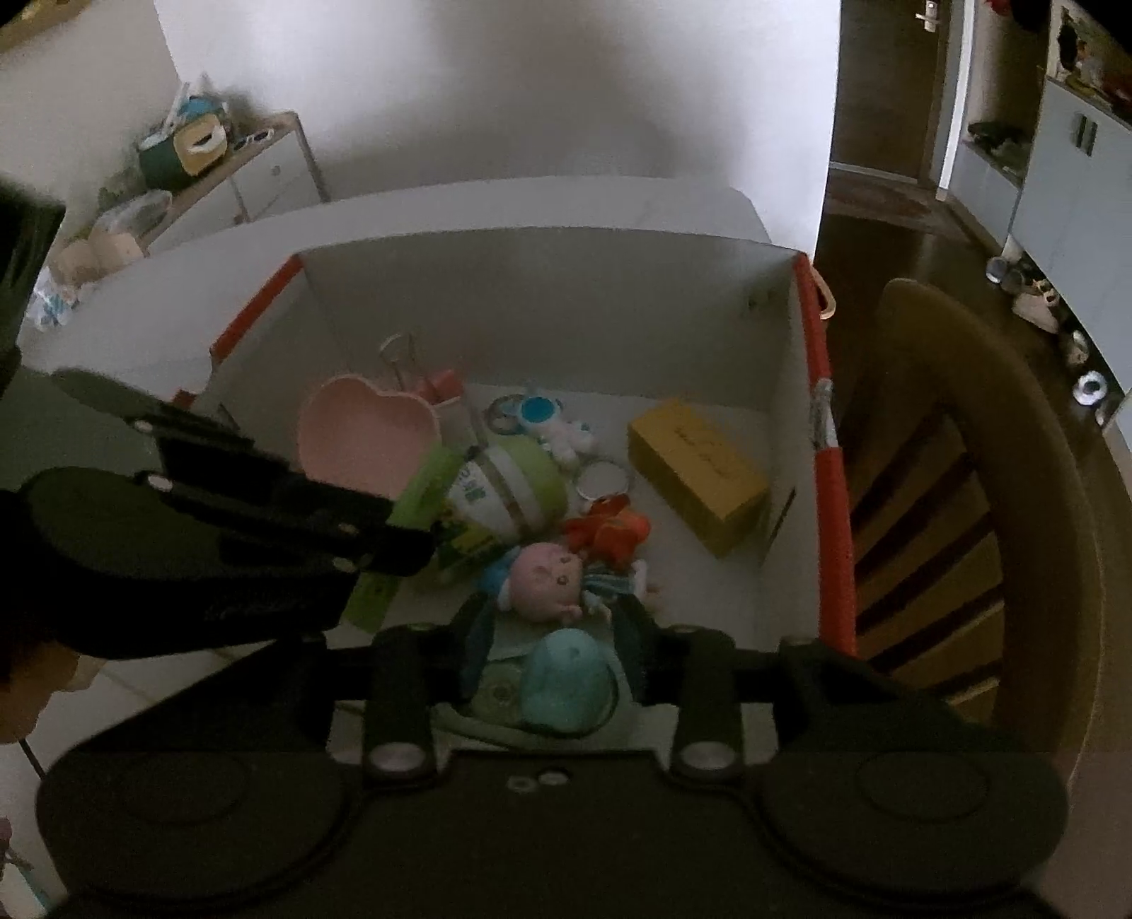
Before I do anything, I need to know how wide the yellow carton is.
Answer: 4 cm
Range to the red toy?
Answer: 20 cm
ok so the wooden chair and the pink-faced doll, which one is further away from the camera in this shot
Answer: the wooden chair
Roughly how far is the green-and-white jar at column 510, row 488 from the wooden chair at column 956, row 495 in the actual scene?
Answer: 32 cm
